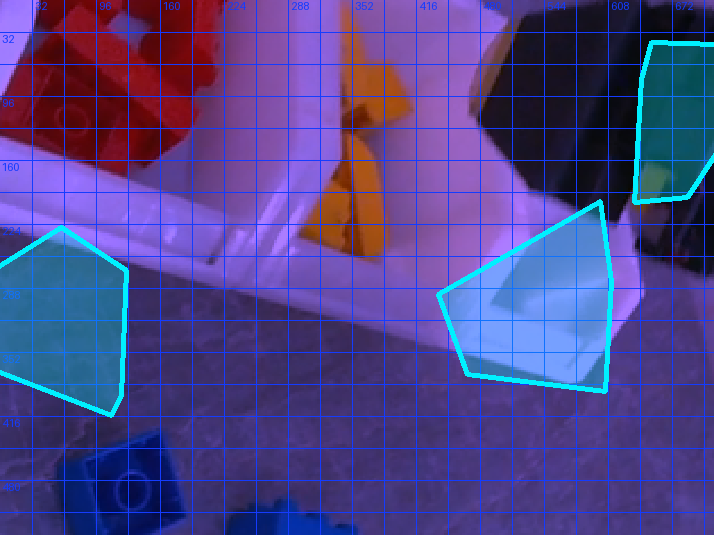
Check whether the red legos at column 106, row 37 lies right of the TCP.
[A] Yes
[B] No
[B] No
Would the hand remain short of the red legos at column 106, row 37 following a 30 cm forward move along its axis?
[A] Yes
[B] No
[B] No
